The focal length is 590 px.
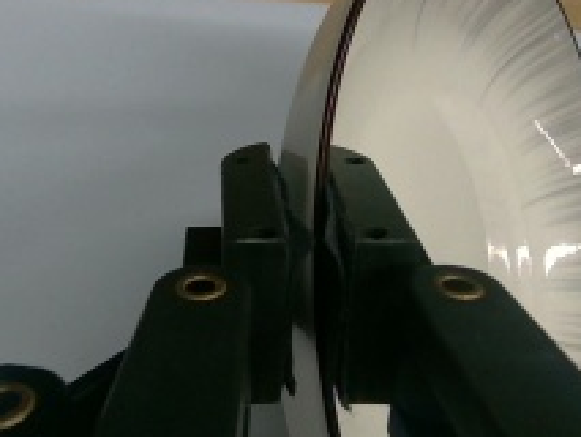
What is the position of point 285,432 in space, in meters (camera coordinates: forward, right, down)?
(0.180, -0.002, 0.065)

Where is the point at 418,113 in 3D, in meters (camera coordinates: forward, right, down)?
(0.189, 0.040, -0.033)

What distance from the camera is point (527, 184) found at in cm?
21.4

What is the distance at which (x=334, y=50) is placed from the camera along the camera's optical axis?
0.361 ft

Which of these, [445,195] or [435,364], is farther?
[445,195]

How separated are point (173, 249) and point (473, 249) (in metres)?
0.10

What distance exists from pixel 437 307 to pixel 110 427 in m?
0.04

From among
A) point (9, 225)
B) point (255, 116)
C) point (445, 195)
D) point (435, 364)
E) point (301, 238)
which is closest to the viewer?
point (435, 364)

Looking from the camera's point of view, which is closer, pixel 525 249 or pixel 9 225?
pixel 9 225

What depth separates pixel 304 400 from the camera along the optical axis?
0.09 m

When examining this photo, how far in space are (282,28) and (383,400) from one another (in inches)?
7.88

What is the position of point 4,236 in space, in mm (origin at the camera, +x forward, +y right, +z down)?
(161, -80, 5)

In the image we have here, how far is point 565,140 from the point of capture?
21.3 cm

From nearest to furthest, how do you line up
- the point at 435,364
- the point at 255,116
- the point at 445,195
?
the point at 435,364, the point at 445,195, the point at 255,116

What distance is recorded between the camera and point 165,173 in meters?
0.20

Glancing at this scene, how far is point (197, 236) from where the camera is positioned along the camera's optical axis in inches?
3.96

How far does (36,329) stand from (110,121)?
7.4 cm

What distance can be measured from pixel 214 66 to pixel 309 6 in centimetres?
7.0

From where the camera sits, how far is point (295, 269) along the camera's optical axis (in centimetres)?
9.5

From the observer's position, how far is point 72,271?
0.17 metres

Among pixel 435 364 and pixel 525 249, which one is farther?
pixel 525 249

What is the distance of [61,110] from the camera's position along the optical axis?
18.6 cm

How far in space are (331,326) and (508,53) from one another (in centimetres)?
14.0
